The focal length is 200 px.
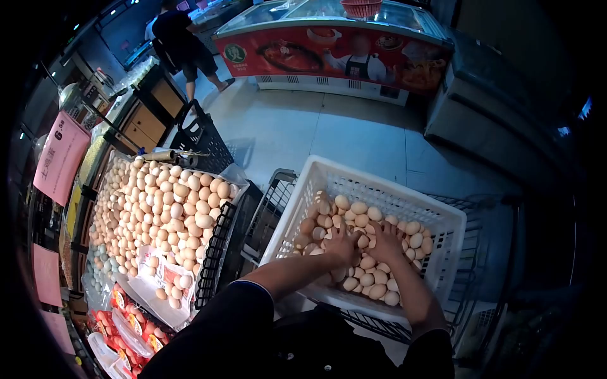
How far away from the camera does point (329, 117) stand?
165.7 cm

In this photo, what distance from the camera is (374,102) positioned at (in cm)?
167.5

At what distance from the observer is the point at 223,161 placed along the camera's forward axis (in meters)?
1.371

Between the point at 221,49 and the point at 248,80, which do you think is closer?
the point at 221,49

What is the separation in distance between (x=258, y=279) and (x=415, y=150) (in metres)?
1.511

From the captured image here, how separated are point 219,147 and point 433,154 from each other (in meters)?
1.649

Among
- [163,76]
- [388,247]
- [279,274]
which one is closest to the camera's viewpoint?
[279,274]

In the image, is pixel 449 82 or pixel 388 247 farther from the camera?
pixel 449 82

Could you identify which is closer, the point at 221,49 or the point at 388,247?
the point at 388,247

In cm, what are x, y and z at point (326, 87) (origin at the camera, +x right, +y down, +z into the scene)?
(19.0, -89.9, 166.7)

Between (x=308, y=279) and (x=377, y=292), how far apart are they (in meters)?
0.248

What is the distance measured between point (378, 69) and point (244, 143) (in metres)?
1.276

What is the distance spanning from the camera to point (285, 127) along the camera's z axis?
5.553 feet

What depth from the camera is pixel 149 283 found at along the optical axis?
0.521m

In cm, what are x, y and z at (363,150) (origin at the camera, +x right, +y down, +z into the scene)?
(44.0, -24.9, 142.7)

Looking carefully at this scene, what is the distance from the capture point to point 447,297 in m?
0.326

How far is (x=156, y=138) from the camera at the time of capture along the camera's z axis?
1680 mm

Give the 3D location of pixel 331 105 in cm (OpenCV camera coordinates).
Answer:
(23.6, -73.0, 170.2)

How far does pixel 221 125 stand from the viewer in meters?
1.844

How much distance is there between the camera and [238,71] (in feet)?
5.065

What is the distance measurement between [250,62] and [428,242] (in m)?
1.774

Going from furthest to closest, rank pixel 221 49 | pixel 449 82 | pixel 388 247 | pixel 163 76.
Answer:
pixel 163 76, pixel 221 49, pixel 449 82, pixel 388 247

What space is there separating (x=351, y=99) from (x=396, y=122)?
0.485 m
